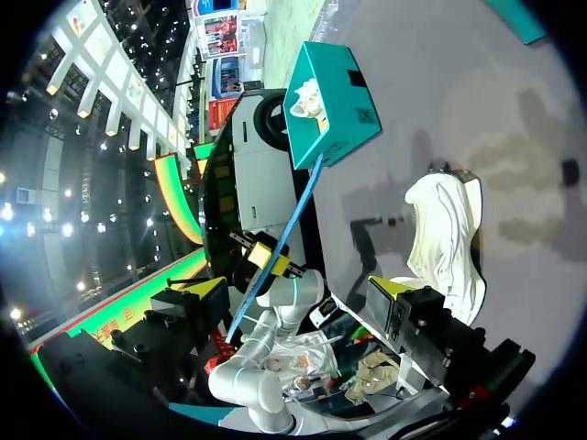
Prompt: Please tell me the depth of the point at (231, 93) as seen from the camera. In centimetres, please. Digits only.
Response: 592.5

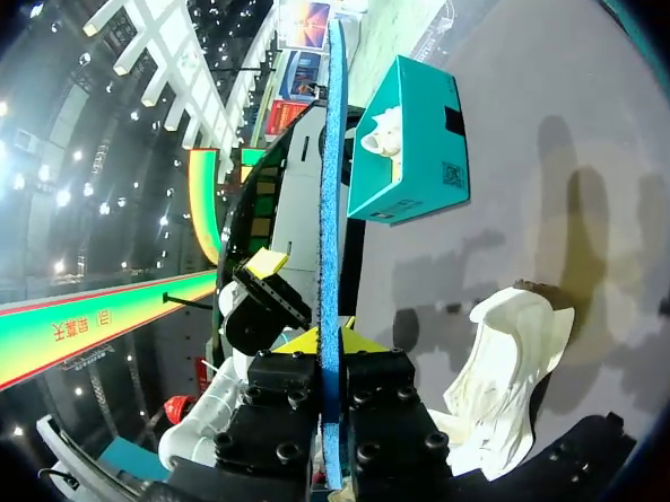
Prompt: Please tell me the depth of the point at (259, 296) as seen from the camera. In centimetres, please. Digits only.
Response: 27.9

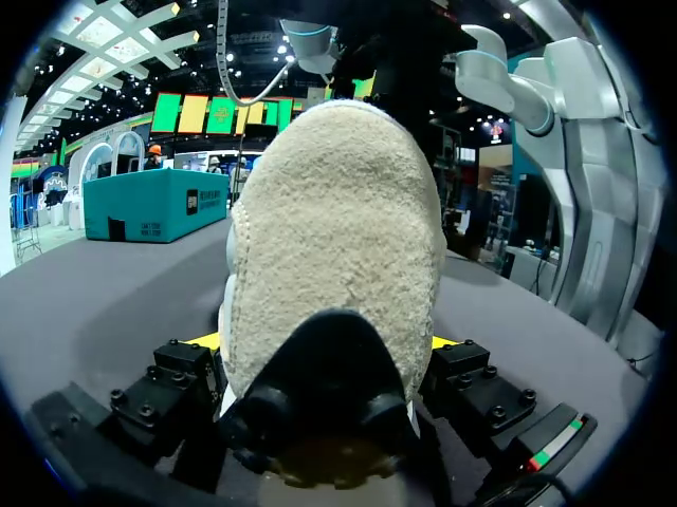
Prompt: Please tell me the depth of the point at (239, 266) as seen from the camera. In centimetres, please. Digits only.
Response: 5.4

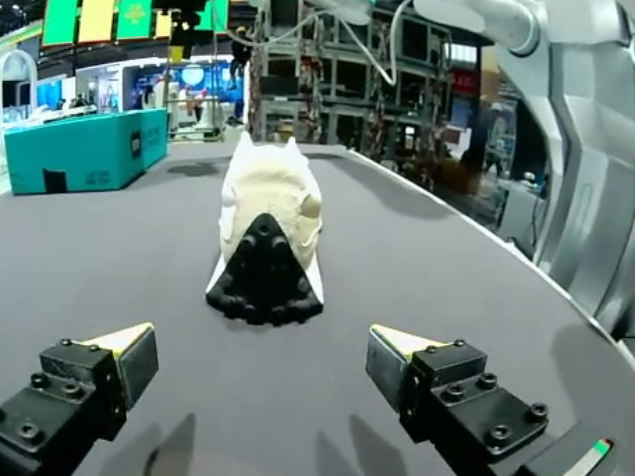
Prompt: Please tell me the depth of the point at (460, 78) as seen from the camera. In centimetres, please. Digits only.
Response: 284.9

